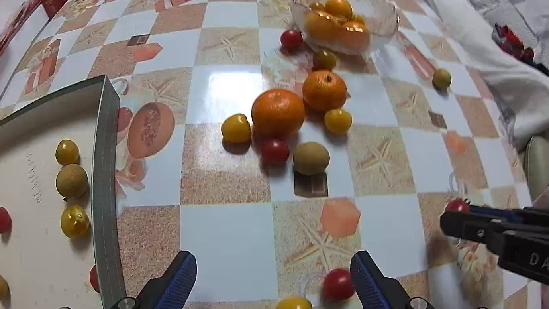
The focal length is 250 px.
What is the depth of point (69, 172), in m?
0.131
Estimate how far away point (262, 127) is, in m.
0.168
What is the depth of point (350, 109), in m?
0.206
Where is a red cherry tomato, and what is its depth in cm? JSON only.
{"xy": [338, 288], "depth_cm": 13.8}
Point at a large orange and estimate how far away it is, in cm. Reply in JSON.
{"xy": [279, 109], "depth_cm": 16.0}
